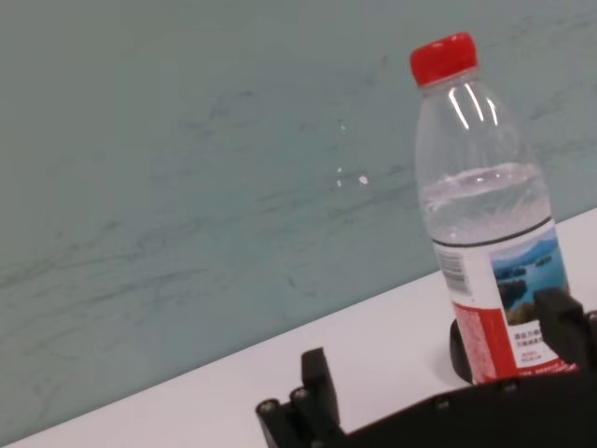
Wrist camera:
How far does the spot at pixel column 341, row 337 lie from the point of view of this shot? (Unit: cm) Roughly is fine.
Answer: 53
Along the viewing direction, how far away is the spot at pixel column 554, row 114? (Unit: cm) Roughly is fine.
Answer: 63
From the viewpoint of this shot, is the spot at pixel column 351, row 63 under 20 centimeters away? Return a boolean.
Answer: false
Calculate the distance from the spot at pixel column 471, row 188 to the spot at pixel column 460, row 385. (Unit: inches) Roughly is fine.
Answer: 7
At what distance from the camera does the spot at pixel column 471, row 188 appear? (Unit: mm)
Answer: 281
